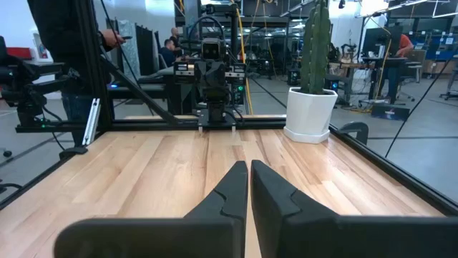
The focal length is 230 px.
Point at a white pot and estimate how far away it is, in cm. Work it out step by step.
Pixel: (309, 110)
Opposite edges: (307, 142), (313, 95)
Span in pixels = √((313 − 307)² + (142 − 95)²) = 47 px
Real span ≈ 13.4 cm
Distance from the camera = focal length × real span / span in pixels = 230 × 13.4 / 47 = 65.6 cm
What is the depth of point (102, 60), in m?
0.684
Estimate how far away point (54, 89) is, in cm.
74.3
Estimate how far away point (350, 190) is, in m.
0.436
